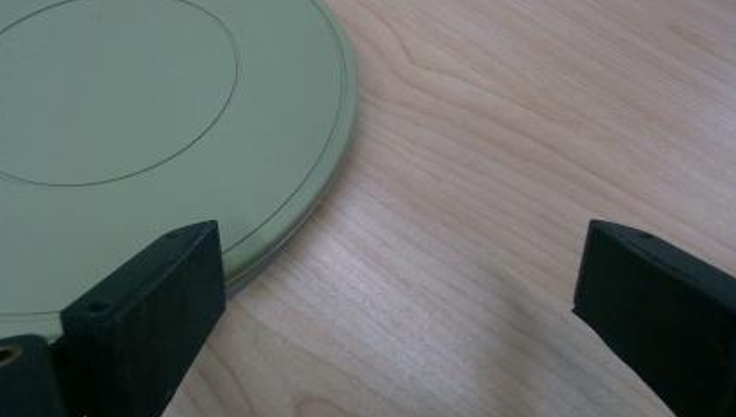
1. Distance of the spot at [671, 16] from the lens?
[A] 5 in [B] 7 in [C] 2 in [D] 3 in
B
2. What is the direct line distance between the spot at [555, 403] and the spot at [123, 224]?
[A] 5 in [B] 3 in [C] 11 in [D] 7 in
A
3. In this picture, how far from the camera is the spot at [123, 224]?
[A] 2 in [B] 4 in [C] 6 in [D] 1 in
B
4. Can you tell me which is farther away, the spot at [662, 350] or the spot at [568, 196]?
[A] the spot at [662, 350] [B] the spot at [568, 196]
B
5. camera to the spot at [555, 403] distance pls
[A] 4 in [B] 6 in [C] 9 in
A
6. how far is the spot at [568, 196] from the spot at [671, 16] in real life
[A] 8 in [B] 5 in
B
